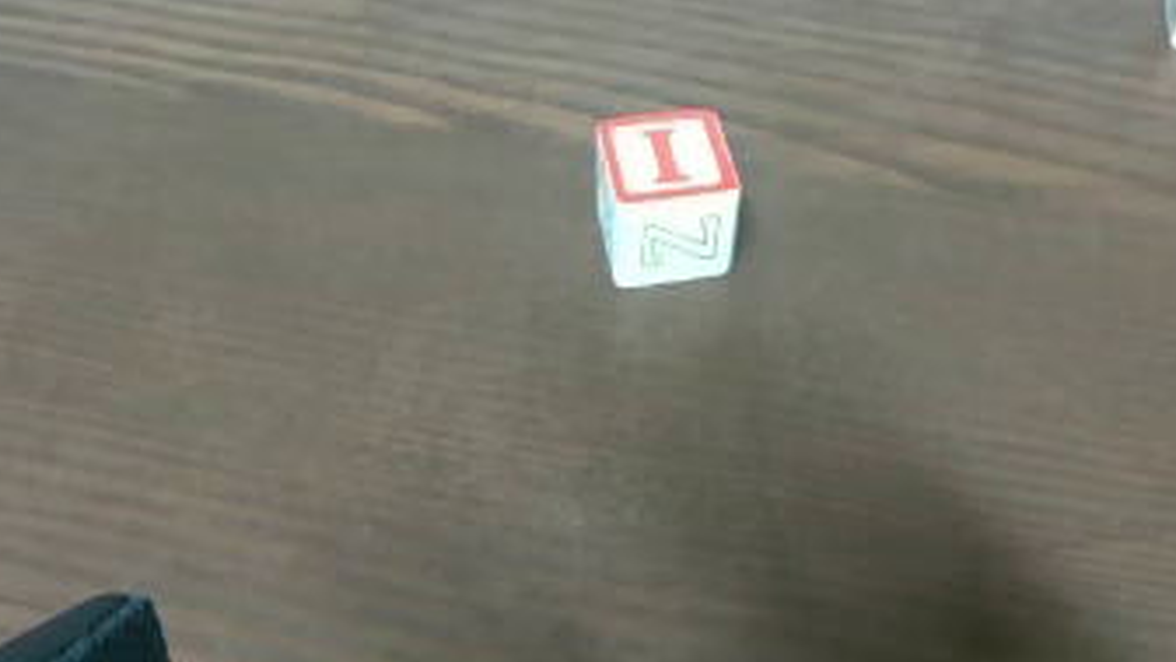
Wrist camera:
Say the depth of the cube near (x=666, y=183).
About 10.5 in.
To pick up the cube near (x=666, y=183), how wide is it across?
About 1.3 in.
